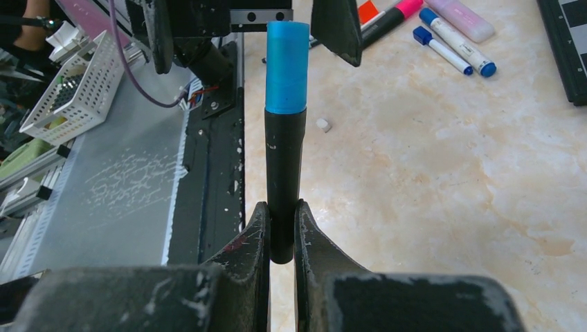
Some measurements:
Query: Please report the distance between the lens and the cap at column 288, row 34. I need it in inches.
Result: 4
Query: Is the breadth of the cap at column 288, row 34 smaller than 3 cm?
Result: Yes.
